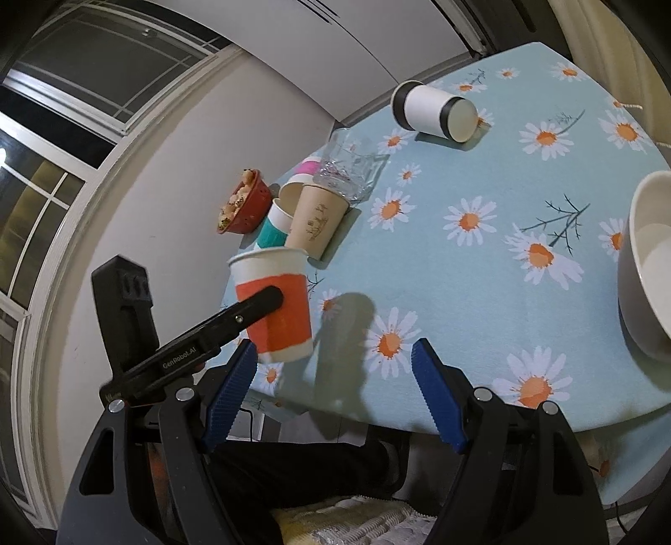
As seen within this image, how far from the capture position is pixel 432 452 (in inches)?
18.77

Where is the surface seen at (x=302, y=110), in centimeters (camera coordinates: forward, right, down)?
(134.0, -18.2, -104.2)

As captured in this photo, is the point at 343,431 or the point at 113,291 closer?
the point at 113,291

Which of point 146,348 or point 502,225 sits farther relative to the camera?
point 502,225

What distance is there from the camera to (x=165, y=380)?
133 millimetres

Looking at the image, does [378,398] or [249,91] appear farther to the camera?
[249,91]

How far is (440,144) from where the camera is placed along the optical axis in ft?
0.87

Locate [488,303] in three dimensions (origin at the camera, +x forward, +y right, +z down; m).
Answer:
(0.168, 0.118, 0.019)

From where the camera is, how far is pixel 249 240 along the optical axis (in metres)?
0.60

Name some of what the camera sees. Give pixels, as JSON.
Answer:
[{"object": "clear glass", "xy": [348, 172]}]

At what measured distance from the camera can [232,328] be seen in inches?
6.50

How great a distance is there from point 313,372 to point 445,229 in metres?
0.20

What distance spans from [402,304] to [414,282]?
0.02 metres

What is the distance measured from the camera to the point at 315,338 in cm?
29.6

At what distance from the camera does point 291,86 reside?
4.269 ft

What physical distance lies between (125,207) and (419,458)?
1123mm

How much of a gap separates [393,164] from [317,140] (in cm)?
126.7

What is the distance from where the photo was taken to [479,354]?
0.16 meters
